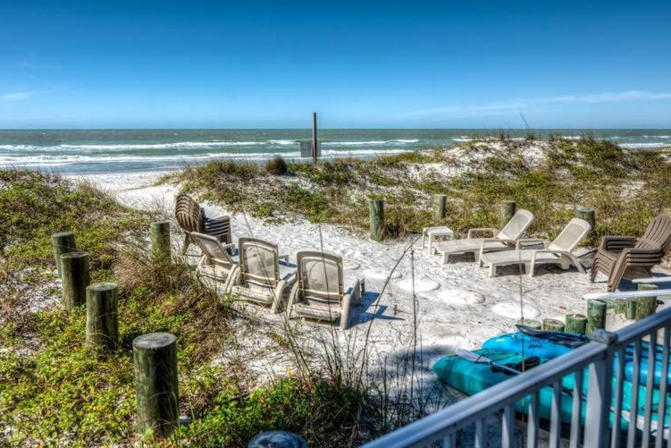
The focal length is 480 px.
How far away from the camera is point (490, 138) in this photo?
21.2m

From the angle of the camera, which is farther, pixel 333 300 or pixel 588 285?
pixel 588 285

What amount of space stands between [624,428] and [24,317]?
5653 millimetres

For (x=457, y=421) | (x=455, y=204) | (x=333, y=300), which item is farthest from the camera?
(x=455, y=204)

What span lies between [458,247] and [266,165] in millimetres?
7576

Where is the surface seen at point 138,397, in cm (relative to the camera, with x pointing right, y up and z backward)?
(-138, -121, -339)

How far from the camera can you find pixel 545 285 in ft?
24.1

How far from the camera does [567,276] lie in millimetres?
7786

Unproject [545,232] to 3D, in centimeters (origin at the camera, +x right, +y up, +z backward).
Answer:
(442, -15, -1031)

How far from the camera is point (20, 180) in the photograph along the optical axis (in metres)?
11.3

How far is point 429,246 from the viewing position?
9150mm

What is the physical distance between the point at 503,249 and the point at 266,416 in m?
6.36

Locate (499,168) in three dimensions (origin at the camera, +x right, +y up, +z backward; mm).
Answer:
(6212, 2122, -18305)

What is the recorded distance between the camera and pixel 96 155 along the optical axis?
96.9ft

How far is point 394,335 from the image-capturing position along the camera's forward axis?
5.24 meters

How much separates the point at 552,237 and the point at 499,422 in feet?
23.5

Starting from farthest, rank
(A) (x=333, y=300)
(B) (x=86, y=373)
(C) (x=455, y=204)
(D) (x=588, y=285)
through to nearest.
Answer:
(C) (x=455, y=204)
(D) (x=588, y=285)
(A) (x=333, y=300)
(B) (x=86, y=373)

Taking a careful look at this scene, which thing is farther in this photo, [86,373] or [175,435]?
[86,373]

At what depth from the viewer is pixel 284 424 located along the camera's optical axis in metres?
3.28

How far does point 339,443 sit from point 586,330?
9.86 feet

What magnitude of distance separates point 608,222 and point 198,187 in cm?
996

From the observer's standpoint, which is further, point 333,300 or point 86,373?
point 333,300

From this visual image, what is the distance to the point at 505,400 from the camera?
130cm
